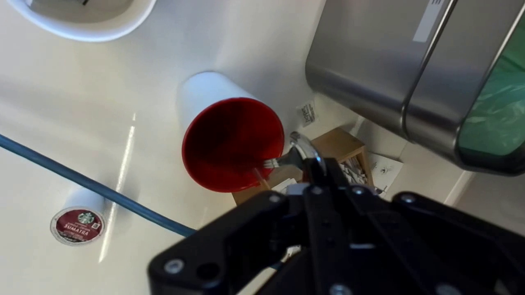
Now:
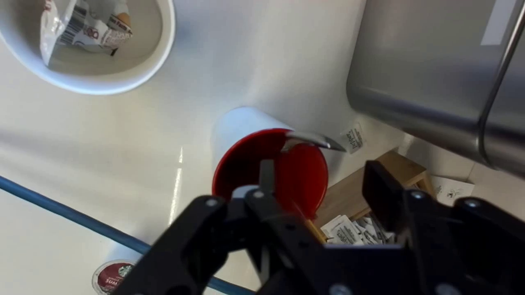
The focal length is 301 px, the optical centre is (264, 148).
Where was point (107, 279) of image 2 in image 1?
[66, 224]
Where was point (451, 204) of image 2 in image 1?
[383, 178]
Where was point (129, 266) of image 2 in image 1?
[90, 213]
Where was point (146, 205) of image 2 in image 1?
[108, 158]
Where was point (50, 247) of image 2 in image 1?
[5, 191]
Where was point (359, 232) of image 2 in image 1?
hidden
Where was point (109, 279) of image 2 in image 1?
[68, 225]
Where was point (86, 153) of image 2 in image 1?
[50, 100]
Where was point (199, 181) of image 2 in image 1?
[162, 139]
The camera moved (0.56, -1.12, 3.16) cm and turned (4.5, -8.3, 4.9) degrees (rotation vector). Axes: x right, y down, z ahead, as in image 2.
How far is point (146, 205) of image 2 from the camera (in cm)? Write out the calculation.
Match in image 1: (108, 158)
Lens distortion: small
Without the rotation = (108, 158) rotated by (-4.5, 8.3, -4.9) degrees = (161, 191)
Parallax in x = 161 - 146 = 15 px
Pixels from centre = 161 - 264 = -103 px
Depth = (focal length · move right - pixels from centre · move ahead) / parallax = (301 · 0.56 - (-103) · 3.16) / 15 = (168.56 - (-325.48)) / 15 = 494.04 / 15 = 32.9 cm
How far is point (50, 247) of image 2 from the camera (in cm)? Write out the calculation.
Match in image 1: (5, 191)
Lens distortion: small
Without the rotation = (5, 191) rotated by (-4.5, 8.3, -4.9) degrees = (75, 228)
Parallax in x = 75 - 50 = 25 px
Pixels from centre = 75 - 264 = -189 px
Depth = (focal length · move right - pixels from centre · move ahead) / parallax = (301 · 0.56 - (-189) · 3.16) / 25 = (168.56 - (-597.24)) / 25 = 765.8 / 25 = 30.6 cm
